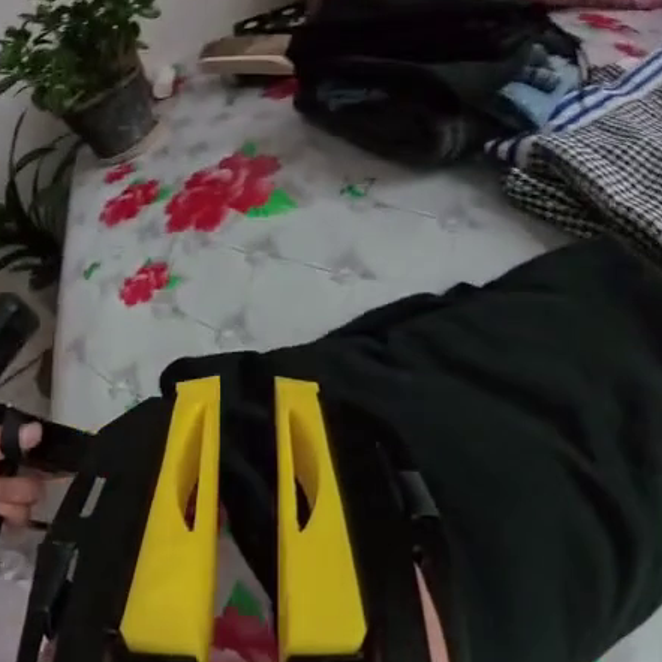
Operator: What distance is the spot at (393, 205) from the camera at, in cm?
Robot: 52.6 centimetres
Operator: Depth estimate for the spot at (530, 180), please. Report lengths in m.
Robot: 0.451 metres
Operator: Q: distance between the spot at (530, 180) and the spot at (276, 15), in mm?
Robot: 942 millimetres
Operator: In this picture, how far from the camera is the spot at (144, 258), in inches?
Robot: 23.3 inches
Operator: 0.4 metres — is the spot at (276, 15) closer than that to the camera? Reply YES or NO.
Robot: NO
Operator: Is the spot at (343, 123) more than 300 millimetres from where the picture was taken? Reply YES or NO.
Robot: YES
